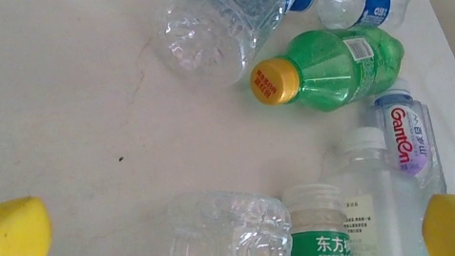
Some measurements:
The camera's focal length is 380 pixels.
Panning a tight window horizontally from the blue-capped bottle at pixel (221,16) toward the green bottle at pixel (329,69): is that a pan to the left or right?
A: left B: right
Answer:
B: right
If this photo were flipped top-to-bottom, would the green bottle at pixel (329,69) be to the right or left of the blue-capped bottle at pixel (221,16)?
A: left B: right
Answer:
B: right
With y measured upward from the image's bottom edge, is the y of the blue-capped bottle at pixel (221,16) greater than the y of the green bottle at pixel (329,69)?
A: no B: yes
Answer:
B: yes
